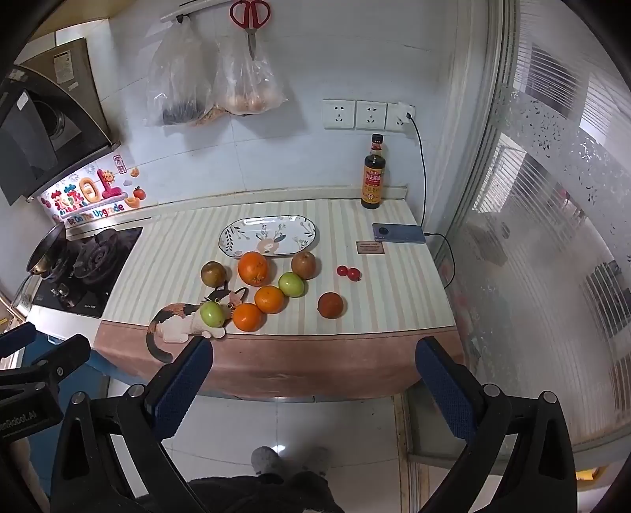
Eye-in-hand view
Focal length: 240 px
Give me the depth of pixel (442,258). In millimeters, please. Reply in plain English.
From the viewpoint of this photo, pixel (442,258) is 755 millimeters away.
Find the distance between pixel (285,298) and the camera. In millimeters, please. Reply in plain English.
In camera coordinates, pixel (285,298) has a depth of 567 millimeters.
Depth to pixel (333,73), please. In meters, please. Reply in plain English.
The camera sees pixel (333,73) at a depth of 0.480 meters.
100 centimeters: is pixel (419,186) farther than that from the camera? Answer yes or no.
no
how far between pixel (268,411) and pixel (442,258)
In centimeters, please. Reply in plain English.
distance from pixel (268,411) to pixel (442,258) is roughly 104.5 centimeters
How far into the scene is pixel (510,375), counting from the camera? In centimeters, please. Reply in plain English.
From where the picture was taken, pixel (510,375) is about 38.6 centimeters away.
